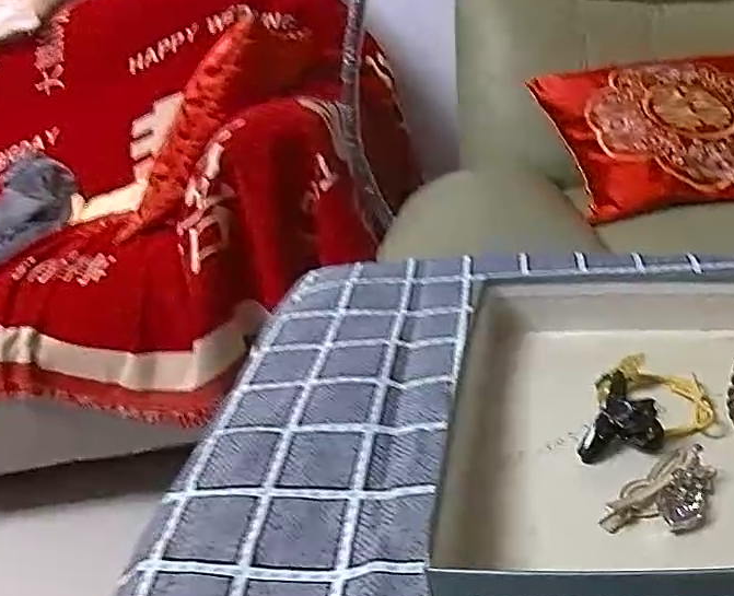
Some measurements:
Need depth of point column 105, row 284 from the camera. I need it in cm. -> 97.9 centimeters
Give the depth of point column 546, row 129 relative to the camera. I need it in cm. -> 109.7 centimeters
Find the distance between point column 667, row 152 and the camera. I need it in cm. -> 84.0 centimeters
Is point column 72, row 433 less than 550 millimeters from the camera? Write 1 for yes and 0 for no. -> 0
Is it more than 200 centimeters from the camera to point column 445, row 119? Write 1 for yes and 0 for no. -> 0
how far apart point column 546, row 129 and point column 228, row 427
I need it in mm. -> 919 millimeters
